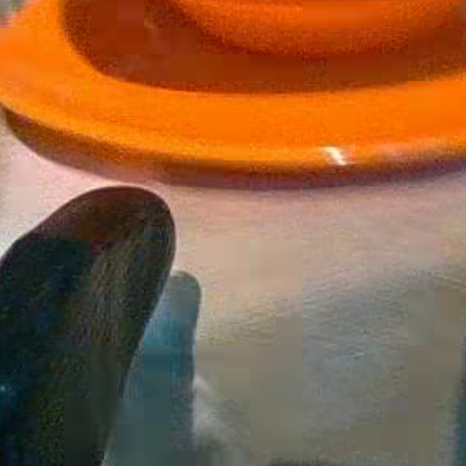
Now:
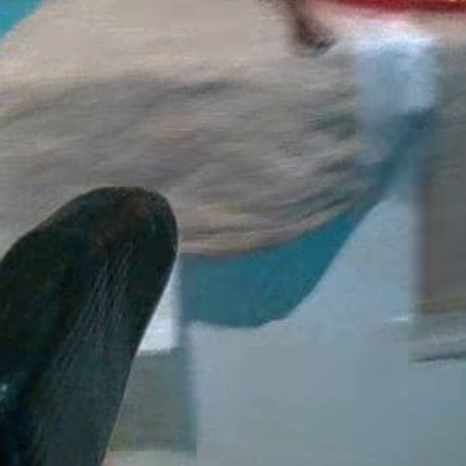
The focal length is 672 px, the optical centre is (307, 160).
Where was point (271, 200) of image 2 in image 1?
out of view
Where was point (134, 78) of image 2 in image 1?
out of view
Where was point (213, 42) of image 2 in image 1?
out of view
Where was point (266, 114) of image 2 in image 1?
out of view
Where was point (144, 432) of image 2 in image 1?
out of view
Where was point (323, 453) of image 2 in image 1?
out of view
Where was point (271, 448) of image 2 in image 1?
out of view
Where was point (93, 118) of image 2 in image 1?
out of view
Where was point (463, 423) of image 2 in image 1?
out of view
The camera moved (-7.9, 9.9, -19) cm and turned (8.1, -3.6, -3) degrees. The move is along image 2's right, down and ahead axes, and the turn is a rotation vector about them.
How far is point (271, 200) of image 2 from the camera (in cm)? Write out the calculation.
Match in image 1: out of view, so can't triangulate
Depth by eye ≈ 30.7 cm
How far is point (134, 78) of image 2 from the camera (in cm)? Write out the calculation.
Match in image 1: out of view, so can't triangulate
Depth by eye ≈ 28.0 cm
